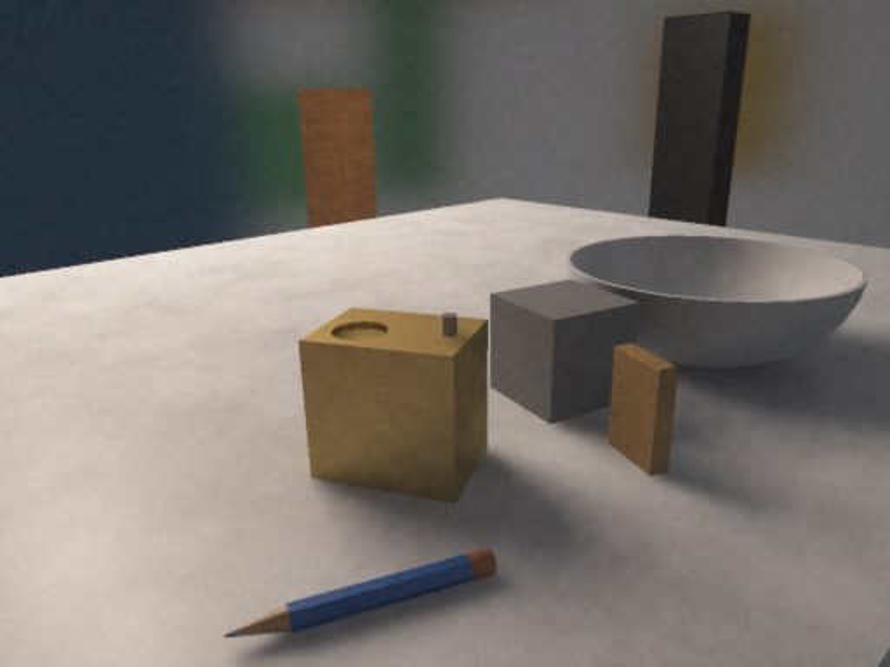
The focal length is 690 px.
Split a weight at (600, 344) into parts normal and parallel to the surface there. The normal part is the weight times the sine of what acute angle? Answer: About 0 deg.
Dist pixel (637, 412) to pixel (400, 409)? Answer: About 11.4 cm.
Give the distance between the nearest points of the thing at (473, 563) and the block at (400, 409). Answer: About 4.3 cm.
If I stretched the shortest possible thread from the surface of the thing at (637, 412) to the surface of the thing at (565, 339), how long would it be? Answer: About 3.3 cm.
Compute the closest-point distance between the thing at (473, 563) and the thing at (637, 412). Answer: About 10.2 cm.
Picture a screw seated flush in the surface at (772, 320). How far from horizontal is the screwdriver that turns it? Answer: About 15 deg.
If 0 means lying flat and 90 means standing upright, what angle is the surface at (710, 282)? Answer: About 51 deg.
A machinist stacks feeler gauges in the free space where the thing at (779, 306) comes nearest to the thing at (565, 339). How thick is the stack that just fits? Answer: About 0.9 cm.
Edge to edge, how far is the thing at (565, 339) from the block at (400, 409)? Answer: About 4.4 cm.
